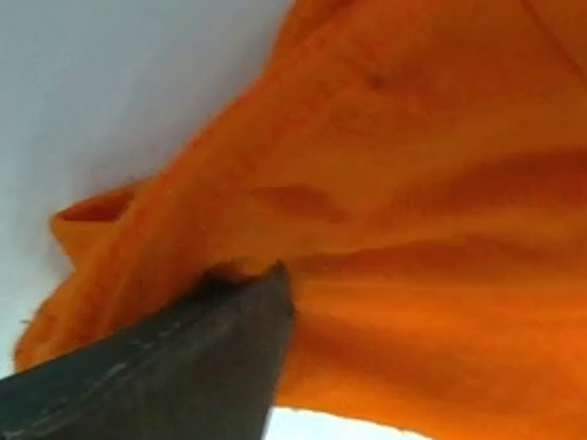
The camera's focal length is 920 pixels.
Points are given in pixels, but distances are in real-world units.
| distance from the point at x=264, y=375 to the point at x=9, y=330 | 4.3 cm. |
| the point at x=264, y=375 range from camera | 15.3 cm. |
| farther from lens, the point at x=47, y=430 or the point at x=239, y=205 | The point at x=239, y=205. |
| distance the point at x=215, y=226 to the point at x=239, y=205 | 0.5 cm. |
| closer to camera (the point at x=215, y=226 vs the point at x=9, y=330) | The point at x=215, y=226. |
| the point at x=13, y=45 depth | 13.9 cm. |
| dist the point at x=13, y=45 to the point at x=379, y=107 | 5.1 cm. |
